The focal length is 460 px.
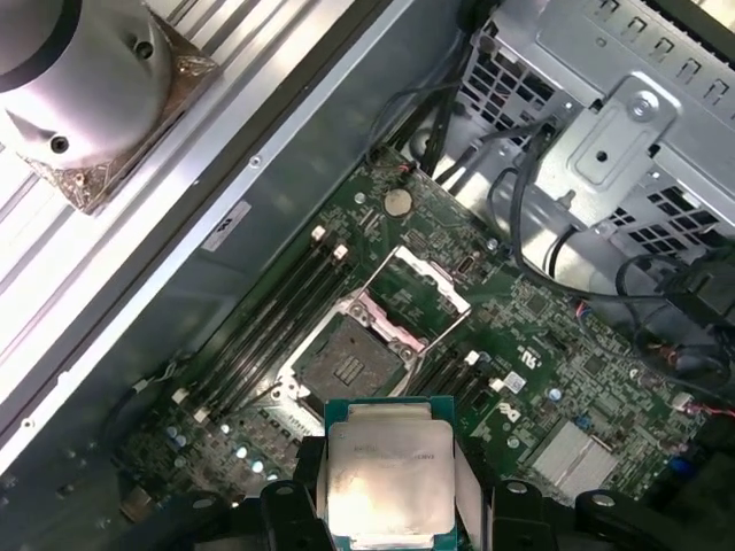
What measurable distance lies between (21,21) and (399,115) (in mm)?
230

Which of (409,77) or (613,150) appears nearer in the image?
(613,150)

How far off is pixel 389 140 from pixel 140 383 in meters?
0.243

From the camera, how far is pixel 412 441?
0.155m

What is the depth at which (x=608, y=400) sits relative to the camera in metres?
0.317

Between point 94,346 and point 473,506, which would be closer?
point 473,506

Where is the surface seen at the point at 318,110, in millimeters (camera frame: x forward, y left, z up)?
(188, 19, 70)

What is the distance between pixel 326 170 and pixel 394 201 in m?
0.062

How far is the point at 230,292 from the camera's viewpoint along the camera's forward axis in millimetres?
300

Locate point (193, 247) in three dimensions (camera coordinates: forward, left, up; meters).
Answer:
(0.182, 0.068, 0.013)

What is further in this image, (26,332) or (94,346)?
(26,332)

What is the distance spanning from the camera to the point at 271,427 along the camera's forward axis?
0.315m

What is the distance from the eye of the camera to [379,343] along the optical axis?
12.55 inches

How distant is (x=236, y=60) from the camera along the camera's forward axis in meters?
0.365

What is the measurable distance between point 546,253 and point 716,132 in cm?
12.4

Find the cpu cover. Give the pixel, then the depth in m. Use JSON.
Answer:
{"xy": [424, 288], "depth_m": 0.326}

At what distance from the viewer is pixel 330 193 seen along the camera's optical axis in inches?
12.91

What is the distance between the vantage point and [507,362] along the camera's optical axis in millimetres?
321
